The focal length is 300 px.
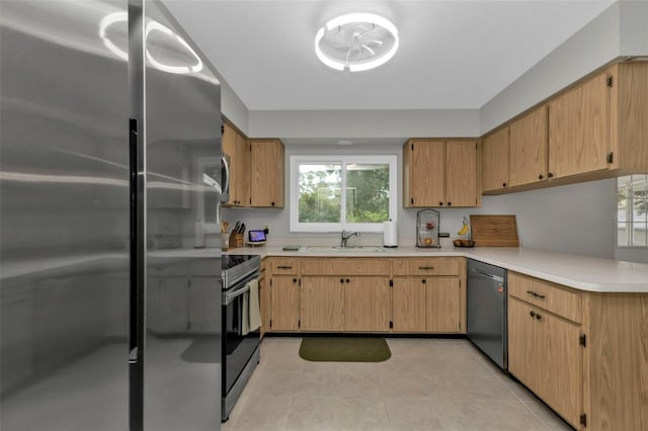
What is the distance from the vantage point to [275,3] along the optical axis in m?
1.74

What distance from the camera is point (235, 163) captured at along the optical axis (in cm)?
301

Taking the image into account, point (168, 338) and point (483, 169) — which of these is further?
point (483, 169)

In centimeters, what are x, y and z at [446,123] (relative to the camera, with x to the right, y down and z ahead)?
(139, -105, 341)

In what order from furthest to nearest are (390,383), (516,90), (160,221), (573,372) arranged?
(516,90) → (390,383) → (573,372) → (160,221)

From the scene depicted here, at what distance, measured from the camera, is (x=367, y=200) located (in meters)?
3.82

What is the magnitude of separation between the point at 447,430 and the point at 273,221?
107 inches

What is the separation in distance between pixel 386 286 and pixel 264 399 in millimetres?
1574

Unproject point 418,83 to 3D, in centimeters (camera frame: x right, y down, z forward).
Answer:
(87, -121, 273)

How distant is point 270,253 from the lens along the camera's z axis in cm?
311

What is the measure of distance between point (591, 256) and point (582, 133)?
3.89 feet

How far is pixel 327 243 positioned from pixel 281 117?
160 cm

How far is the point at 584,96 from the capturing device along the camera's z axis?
6.60 ft

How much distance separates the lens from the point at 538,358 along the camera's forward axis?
78.4 inches

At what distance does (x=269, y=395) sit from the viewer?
2.14 meters

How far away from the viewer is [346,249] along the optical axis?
343 centimetres

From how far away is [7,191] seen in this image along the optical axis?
415 millimetres

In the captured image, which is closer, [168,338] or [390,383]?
[168,338]

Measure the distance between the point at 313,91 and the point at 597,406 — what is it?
119 inches

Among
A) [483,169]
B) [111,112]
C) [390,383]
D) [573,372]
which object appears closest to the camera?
[111,112]

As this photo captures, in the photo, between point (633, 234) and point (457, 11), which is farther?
point (633, 234)

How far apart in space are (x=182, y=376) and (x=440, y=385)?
206 cm

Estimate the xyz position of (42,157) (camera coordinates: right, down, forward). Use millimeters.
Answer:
(-433, -89, 458)
